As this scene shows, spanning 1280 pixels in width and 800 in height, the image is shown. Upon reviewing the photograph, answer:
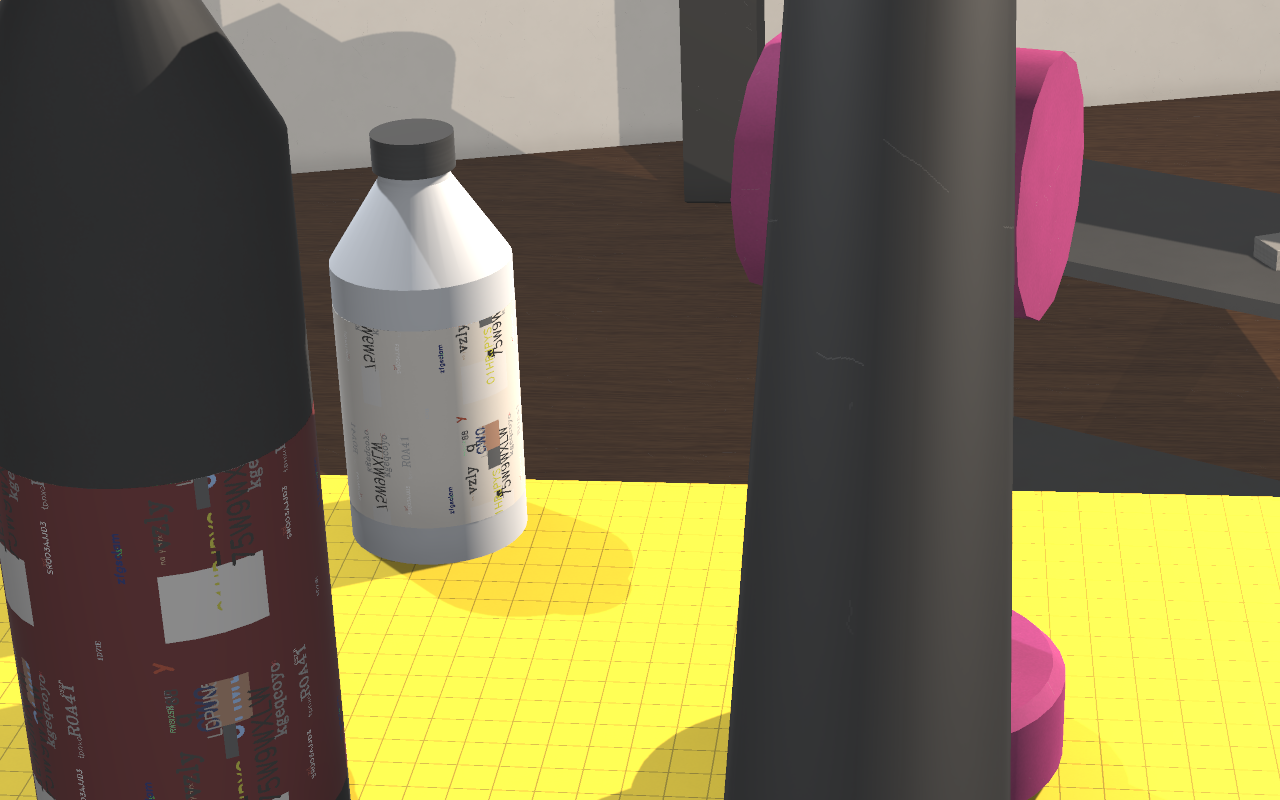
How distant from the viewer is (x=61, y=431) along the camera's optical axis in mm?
629

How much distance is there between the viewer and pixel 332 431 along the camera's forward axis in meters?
3.177

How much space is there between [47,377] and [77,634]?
0.241ft

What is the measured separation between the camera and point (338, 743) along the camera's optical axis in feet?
2.323

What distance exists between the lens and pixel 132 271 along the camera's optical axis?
0.610 metres

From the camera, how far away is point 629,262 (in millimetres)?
3685

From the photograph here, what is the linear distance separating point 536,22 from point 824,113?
11.596ft

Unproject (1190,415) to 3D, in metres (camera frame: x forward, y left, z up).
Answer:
(3.137, -0.690, -0.019)

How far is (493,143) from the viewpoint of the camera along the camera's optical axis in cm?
413.9

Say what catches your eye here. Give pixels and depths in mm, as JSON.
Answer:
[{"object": "bottle", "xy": [427, 359], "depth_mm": 888}]

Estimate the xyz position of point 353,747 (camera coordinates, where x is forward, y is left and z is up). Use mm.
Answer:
(808, 92, -112)

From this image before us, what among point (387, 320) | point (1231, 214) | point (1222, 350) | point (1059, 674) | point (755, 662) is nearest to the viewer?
point (755, 662)

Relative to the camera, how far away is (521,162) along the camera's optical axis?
4.116 metres

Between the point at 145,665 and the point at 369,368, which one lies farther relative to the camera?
the point at 369,368

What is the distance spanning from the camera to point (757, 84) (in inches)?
27.50

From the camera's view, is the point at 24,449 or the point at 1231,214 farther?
the point at 1231,214

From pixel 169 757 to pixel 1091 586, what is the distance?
0.364 meters

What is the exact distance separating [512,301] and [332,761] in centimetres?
24.9
